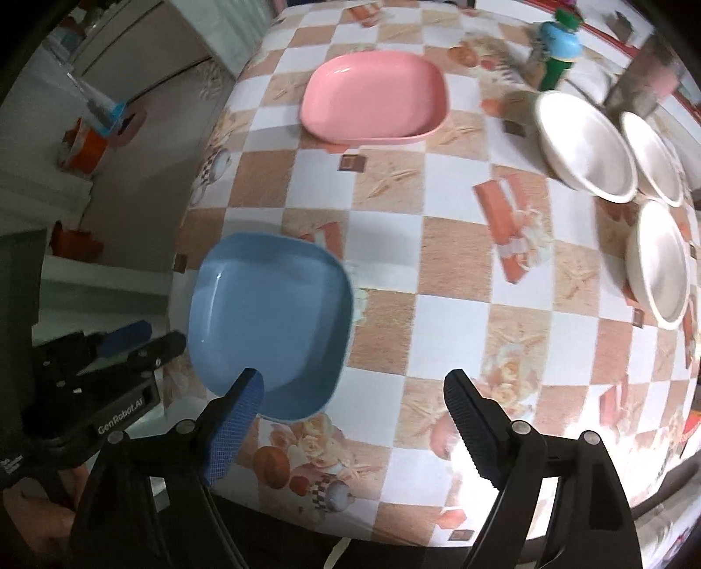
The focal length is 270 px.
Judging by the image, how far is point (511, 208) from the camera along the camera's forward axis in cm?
19.5

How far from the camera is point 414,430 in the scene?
0.651ft

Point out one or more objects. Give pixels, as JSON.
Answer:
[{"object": "orange container", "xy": [83, 149]}, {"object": "pink cup", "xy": [649, 83]}]

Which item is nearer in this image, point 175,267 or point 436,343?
point 436,343

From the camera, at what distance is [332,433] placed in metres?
0.209

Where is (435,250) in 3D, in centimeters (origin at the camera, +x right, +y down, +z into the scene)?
(6.5, -3.9, 20.5)

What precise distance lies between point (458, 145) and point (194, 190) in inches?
10.75

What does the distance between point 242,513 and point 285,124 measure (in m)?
0.419

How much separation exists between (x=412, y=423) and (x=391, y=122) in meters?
0.270

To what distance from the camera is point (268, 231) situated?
0.748 ft

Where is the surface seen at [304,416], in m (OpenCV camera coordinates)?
(-0.036, 0.087, 0.184)

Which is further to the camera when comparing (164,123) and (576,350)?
(164,123)

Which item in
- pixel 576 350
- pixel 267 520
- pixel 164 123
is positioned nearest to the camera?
pixel 576 350

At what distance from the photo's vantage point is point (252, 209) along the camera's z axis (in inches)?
9.09

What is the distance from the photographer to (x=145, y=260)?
3.026 feet

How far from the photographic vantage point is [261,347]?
215 millimetres

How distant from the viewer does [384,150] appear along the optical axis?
0.217m

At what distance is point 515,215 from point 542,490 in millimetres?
273
